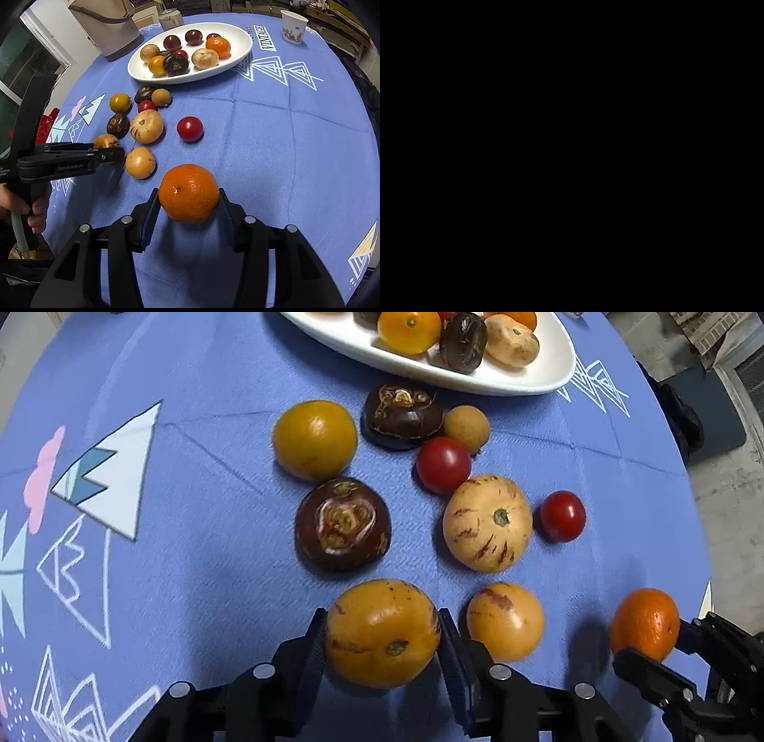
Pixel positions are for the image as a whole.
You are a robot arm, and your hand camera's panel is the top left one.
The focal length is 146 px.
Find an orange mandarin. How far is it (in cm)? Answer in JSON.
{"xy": [188, 193], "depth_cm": 9.4}
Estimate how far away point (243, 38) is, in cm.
20.3
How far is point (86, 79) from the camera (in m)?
0.384
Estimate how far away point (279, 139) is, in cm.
15.1
